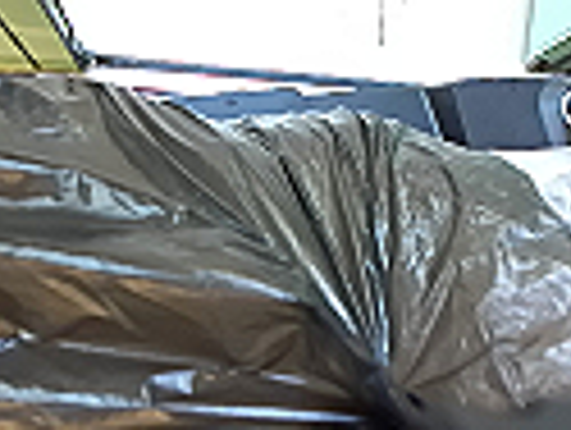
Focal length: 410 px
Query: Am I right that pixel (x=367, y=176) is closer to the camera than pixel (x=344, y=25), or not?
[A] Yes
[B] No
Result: [A] Yes
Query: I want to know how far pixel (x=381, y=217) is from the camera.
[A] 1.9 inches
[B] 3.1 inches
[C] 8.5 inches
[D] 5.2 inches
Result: [D] 5.2 inches
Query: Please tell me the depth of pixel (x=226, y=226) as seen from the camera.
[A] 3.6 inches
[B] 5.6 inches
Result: [B] 5.6 inches
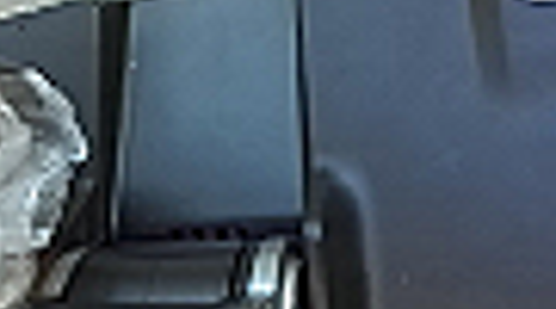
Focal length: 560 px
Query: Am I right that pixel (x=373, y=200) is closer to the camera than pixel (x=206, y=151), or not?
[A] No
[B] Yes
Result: [B] Yes
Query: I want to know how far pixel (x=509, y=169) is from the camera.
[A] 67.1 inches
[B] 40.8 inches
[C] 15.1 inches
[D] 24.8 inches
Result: [C] 15.1 inches
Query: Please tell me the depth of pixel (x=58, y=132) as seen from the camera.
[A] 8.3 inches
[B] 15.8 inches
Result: [B] 15.8 inches
